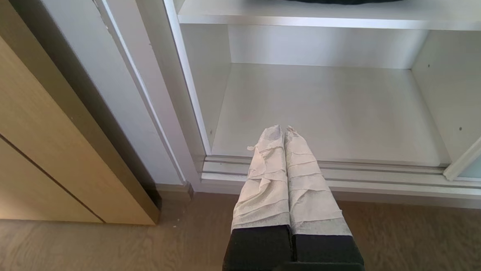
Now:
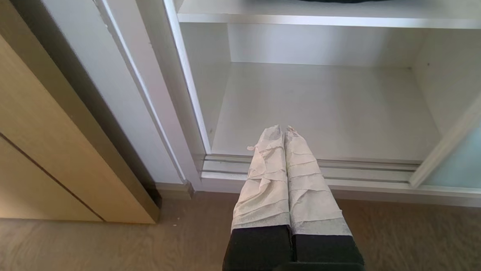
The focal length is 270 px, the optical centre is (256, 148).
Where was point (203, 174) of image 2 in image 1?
[203, 176]
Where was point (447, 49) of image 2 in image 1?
[447, 51]
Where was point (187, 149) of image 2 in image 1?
[187, 150]
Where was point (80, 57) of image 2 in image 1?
[80, 58]
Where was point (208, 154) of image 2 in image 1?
[208, 155]
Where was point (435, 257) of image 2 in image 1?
[435, 259]
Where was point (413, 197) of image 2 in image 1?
[414, 199]
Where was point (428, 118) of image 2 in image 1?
[429, 120]
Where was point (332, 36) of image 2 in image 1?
[333, 37]
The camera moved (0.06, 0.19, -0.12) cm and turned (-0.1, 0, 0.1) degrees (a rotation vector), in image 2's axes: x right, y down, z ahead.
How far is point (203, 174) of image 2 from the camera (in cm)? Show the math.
In image 1: (203, 176)
Lens distortion: small
Without the rotation = (203, 176) rotated by (0.1, 0, -0.1) degrees = (203, 176)
Parallax in y = 176 - 174 = 2 px, too small to triangulate
Estimated depth ~ 88.0 cm
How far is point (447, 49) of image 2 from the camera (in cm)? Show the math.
In image 1: (447, 51)
Lens distortion: small
Without the rotation = (447, 51) rotated by (0.1, 0, -0.1) degrees = (447, 50)
Parallax in y = 50 - 49 = 1 px, too small to triangulate
Estimated depth ~ 90.4 cm
